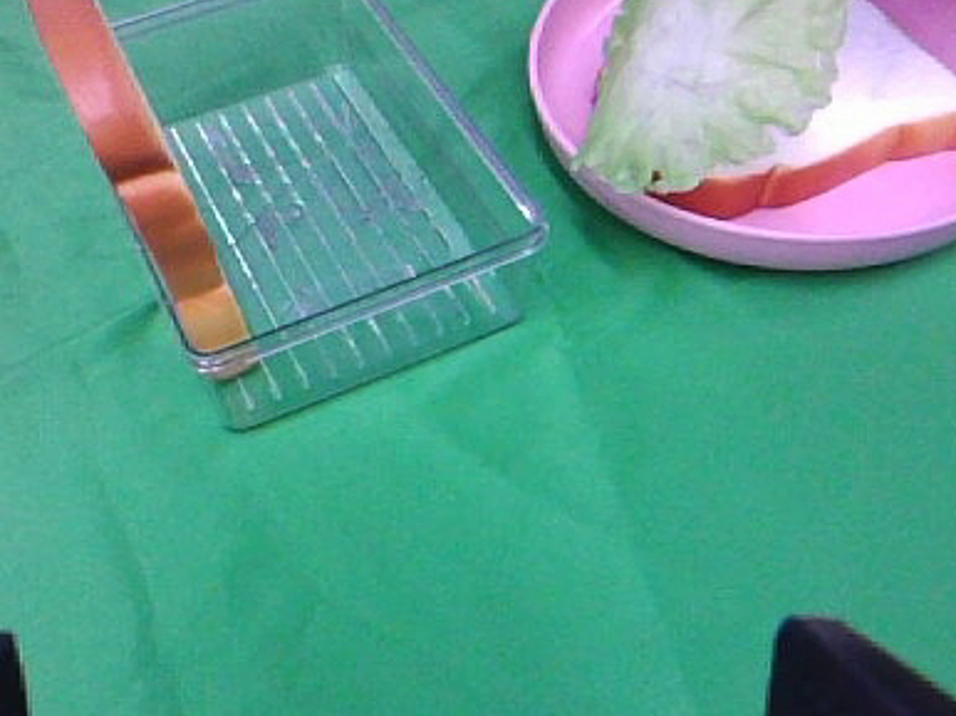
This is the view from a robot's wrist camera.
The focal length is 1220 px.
Operator: If the camera panned right, would the bread slice seen at (900, 107)'s distance from the centre of the view grow?
A: no
B: yes
Robot: A: no
Operator: To fix the centring error on the bread slice seen at (900, 107), should the camera be rotated right or left?
A: right
B: left
Robot: A: right
